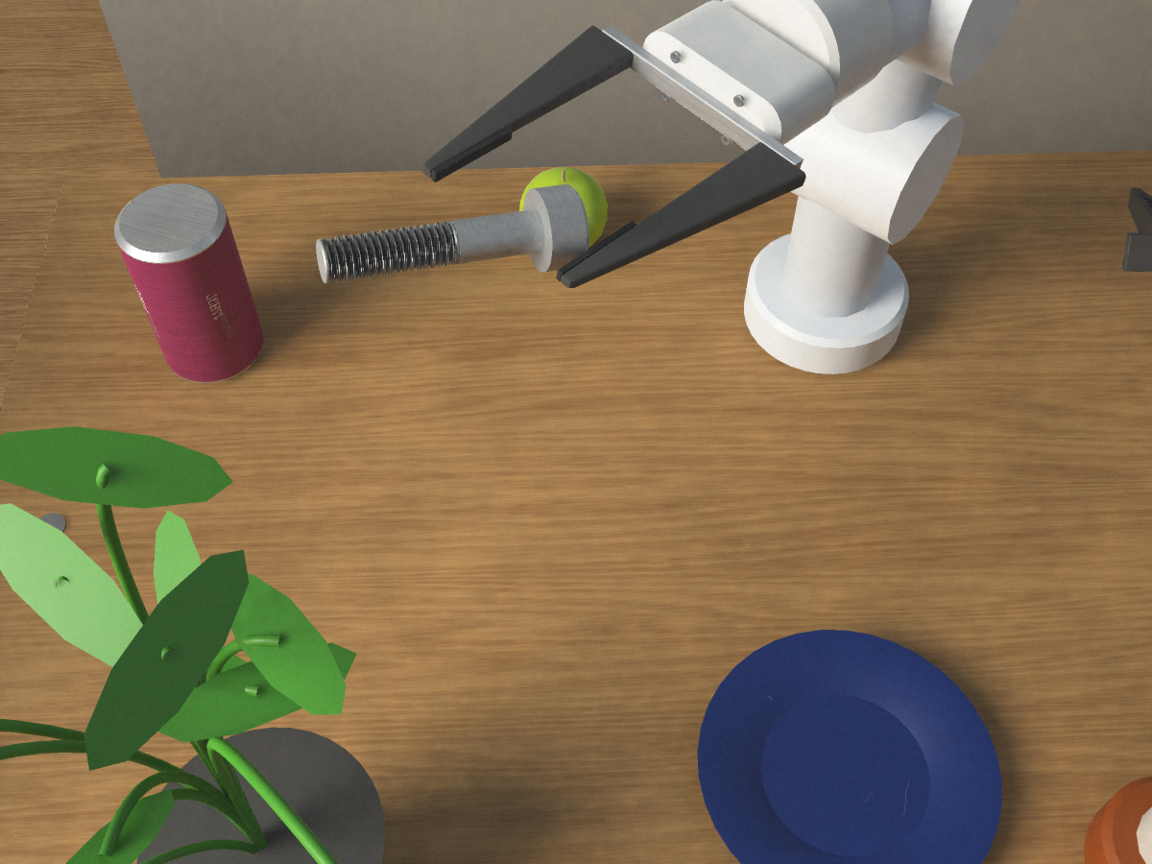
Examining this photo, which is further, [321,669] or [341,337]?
[341,337]

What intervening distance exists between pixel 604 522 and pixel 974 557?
223 mm

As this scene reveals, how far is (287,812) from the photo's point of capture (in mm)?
329

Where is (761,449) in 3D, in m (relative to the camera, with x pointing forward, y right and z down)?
(0.813, 0.118, 0.011)

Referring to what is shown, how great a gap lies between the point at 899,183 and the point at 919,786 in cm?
32.7

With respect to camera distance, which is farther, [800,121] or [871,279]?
[871,279]

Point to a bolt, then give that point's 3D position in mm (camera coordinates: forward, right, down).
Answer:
[462, 241], at (448, -40, -67)

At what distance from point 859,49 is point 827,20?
23mm

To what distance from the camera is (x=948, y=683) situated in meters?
0.704

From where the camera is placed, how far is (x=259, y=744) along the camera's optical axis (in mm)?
595

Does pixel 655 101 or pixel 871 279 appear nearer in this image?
pixel 871 279

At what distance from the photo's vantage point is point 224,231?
2.510 feet

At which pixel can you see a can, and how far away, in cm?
(190, 281), 76.4 cm

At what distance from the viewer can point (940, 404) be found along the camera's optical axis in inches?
32.84

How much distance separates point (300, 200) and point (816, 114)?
1.691 ft

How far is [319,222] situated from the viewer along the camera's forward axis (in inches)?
36.67

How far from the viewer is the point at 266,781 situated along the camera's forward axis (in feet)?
1.118

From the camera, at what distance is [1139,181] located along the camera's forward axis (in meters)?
0.956

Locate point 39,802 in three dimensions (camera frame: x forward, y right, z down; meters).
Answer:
(0.679, -0.285, 0.197)
